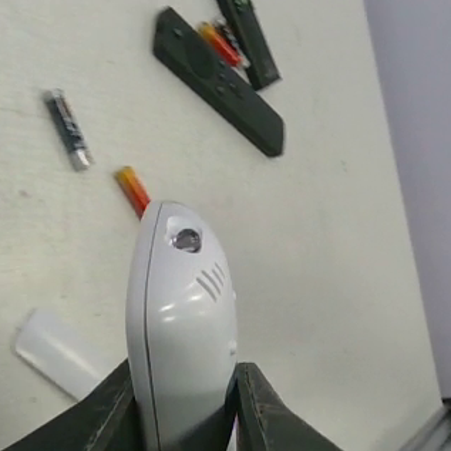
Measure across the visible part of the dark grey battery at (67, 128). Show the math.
Physical size ≈ 4.3 cm
Edges: (51, 90), (85, 168)
Size in the image = √((85 - 51)² + (168 - 90)²) = 85 px
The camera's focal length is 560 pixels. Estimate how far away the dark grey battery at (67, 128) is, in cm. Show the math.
Distance = focal length · physical size / size in the image = 560 · 4.3 / 85 = 28.3 cm
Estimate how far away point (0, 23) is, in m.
0.279
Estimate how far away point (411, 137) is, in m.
0.766
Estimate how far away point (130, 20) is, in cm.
35.9
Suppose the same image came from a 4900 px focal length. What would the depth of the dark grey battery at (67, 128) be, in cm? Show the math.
Distance = focal length · physical size / size in the image = 4900 · 4.3 / 85 = 247.9 cm
